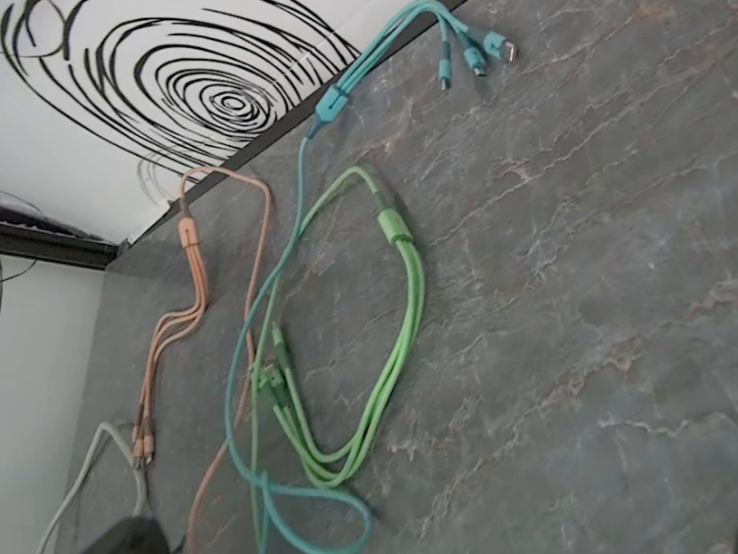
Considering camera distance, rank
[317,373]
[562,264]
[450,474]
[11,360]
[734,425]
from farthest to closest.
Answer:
[11,360] → [317,373] → [450,474] → [562,264] → [734,425]

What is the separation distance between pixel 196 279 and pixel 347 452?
25.3 cm

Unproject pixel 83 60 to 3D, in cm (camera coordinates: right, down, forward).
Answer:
(-23.3, -17.0, 52.2)

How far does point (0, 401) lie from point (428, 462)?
2.318 ft

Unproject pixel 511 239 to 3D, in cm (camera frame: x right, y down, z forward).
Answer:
(6.6, -1.6, 27.7)

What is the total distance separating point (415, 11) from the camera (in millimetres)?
367

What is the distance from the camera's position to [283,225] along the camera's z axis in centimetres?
46.7

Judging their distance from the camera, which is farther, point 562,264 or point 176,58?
point 176,58

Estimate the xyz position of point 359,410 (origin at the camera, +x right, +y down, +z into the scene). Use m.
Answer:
(-0.003, 0.067, 0.352)

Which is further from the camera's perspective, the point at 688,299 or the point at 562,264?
the point at 562,264

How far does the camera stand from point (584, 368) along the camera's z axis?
0.772 feet

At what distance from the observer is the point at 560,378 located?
0.24 metres

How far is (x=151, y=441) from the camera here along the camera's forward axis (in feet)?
1.93

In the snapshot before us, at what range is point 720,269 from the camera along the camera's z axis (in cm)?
19.5

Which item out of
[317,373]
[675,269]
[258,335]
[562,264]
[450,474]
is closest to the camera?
[675,269]

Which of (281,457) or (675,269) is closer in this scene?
(675,269)

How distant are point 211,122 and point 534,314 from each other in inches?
16.77

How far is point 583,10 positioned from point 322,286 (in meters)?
0.23

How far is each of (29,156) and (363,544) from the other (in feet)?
1.90

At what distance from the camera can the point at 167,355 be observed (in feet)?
1.98

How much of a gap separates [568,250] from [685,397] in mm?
72

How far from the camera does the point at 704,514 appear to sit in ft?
0.63

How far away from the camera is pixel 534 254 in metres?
0.26
